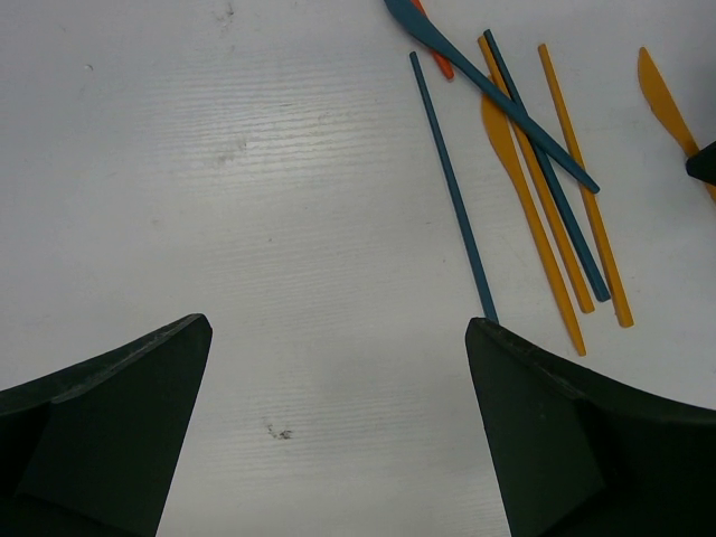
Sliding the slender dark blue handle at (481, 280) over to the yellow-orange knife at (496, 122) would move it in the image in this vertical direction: up.
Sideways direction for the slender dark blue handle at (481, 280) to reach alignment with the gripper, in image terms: left.
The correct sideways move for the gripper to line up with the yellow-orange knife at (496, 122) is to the right.
